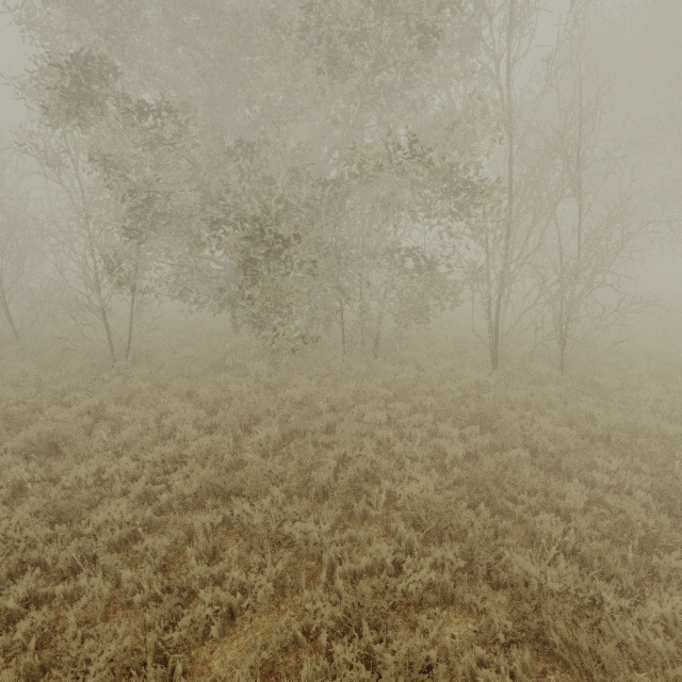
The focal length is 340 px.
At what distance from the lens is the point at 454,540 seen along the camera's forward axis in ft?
15.5

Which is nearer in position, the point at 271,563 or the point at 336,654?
the point at 336,654

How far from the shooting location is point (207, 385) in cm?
986

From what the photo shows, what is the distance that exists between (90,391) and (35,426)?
2.06 meters

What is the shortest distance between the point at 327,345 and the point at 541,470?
751 centimetres

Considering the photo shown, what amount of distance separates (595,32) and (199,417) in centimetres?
2401

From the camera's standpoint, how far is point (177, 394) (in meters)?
9.09

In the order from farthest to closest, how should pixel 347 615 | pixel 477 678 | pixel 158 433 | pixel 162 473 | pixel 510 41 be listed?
pixel 510 41 → pixel 158 433 → pixel 162 473 → pixel 347 615 → pixel 477 678

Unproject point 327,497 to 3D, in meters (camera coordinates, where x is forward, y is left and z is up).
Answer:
(5.84, 0.23, -2.68)

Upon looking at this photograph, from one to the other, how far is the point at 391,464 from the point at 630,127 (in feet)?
81.2

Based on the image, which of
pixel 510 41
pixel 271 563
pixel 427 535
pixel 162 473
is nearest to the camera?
pixel 271 563

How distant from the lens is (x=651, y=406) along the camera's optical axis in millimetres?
8383

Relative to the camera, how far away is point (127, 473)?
6.24 m

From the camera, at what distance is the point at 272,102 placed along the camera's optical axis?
1206 centimetres

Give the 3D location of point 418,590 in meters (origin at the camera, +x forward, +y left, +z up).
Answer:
(3.96, -0.90, -2.90)

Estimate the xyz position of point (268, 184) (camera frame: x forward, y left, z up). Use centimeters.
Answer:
(985, 211, 451)

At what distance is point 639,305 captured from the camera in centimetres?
1800

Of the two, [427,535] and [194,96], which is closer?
[427,535]

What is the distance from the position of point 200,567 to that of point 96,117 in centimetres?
911

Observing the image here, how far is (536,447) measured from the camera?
6844 mm

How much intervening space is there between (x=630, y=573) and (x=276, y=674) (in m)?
4.33

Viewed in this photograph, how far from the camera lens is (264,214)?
356 inches

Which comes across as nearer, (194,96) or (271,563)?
(271,563)
